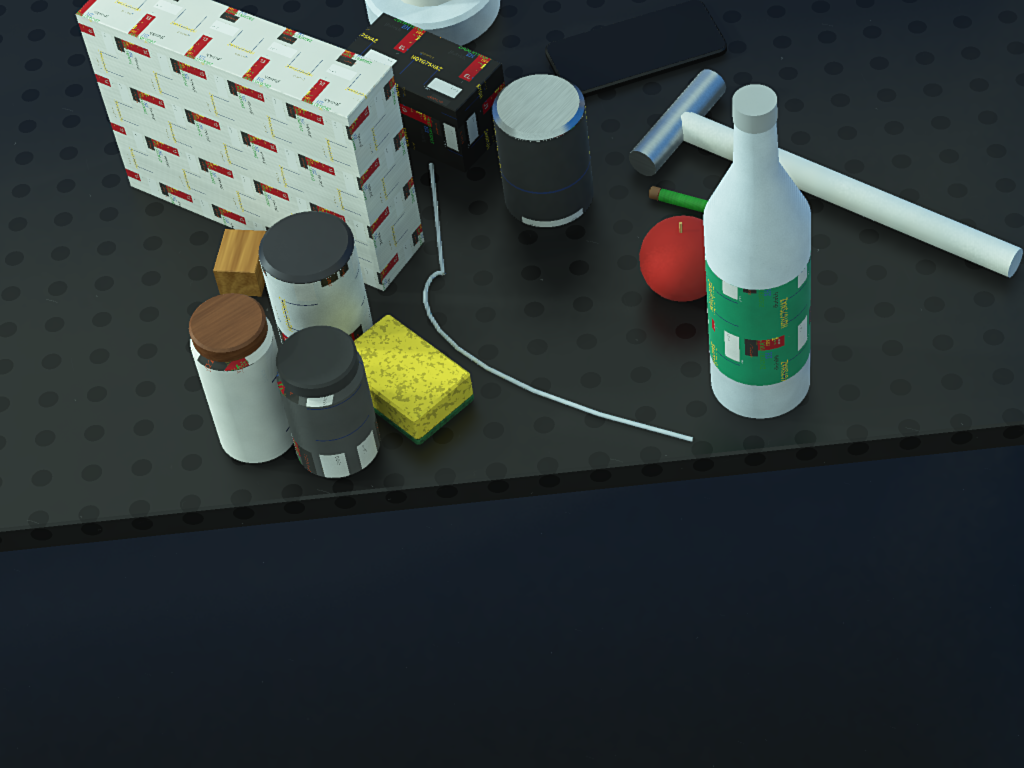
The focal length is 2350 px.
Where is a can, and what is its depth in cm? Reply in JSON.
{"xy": [543, 150], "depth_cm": 185.5}
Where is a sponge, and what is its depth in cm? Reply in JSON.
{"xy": [411, 380], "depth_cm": 180.2}
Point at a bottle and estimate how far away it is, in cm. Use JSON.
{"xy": [758, 270], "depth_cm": 165.5}
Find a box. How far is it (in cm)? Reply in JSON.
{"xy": [255, 122], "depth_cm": 182.5}
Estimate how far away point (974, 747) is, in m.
2.35
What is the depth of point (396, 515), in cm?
259.1
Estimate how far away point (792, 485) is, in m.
2.57
